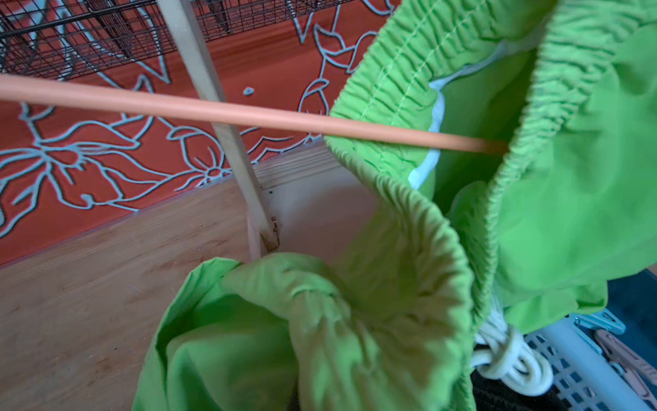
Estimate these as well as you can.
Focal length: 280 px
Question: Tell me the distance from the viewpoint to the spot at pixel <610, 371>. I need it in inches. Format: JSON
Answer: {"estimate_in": 8.8}

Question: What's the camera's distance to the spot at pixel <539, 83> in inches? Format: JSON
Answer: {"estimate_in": 3.0}

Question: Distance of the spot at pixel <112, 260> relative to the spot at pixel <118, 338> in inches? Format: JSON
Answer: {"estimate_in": 5.3}

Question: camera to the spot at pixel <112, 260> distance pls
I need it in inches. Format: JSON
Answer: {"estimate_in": 18.1}

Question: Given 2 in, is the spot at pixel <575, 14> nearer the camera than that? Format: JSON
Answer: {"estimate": false}

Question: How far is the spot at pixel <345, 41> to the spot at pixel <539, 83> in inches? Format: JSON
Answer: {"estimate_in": 20.1}

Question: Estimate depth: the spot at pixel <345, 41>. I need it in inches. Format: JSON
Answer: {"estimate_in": 20.3}

